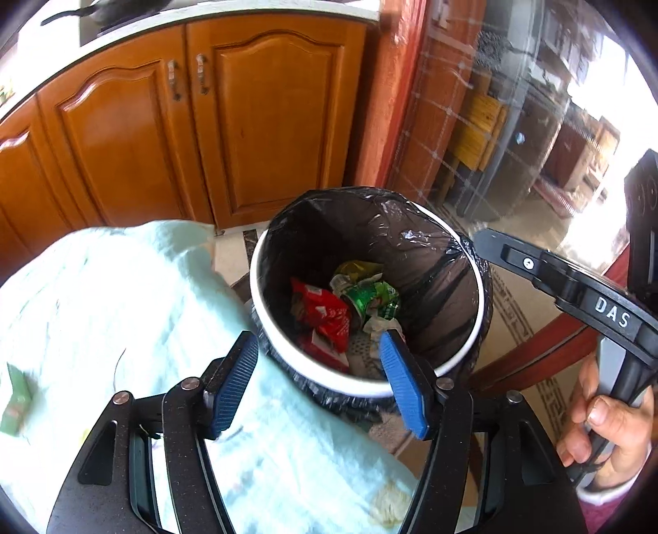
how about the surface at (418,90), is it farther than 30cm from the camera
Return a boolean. True
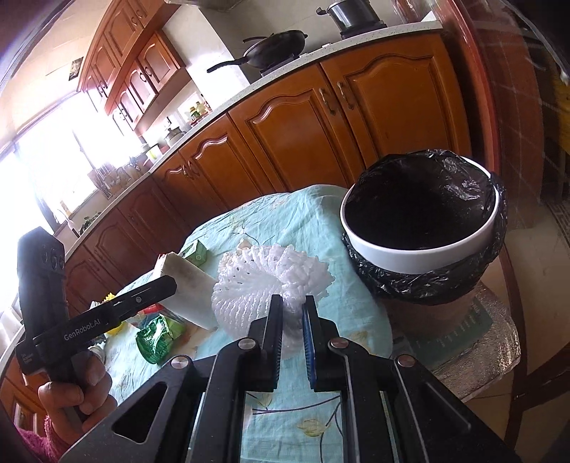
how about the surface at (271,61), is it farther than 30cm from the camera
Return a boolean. True
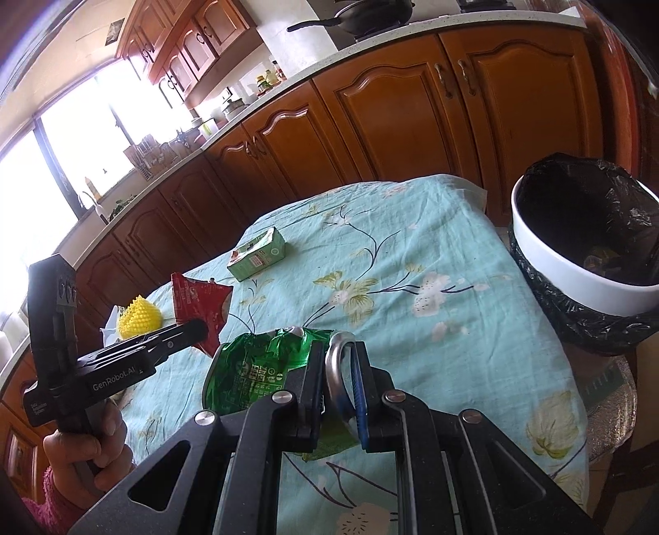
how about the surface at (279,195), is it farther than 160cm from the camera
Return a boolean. False
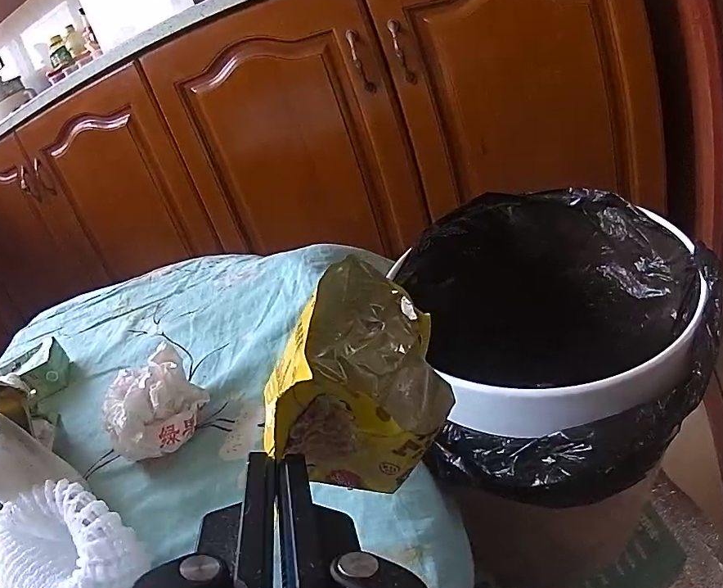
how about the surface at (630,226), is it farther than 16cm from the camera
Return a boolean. True
